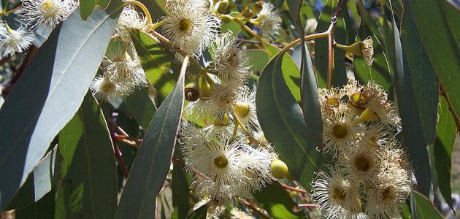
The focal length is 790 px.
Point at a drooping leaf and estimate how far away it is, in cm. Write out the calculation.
Location: (410, 115)
Edge pixels: (393, 22), (426, 194)
Apparent size = sqrt((426 - 393)^2 + (194 - 22)^2) = 175 px
Physical size: about 9.1 cm
Depth = focal length * physical size / apparent size = 790 * 9.1 / 175 = 41.1 cm
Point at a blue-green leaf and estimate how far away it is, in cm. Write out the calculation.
Location: (286, 124)
Edge pixels: (266, 66), (309, 187)
Apparent size = sqrt((309 - 266)^2 + (187 - 66)^2) = 128 px
Physical size: about 7.1 cm
Depth = focal length * physical size / apparent size = 790 * 7.1 / 128 = 43.8 cm
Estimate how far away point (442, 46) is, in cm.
39.8
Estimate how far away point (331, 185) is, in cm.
42.3
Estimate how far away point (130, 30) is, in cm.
44.1
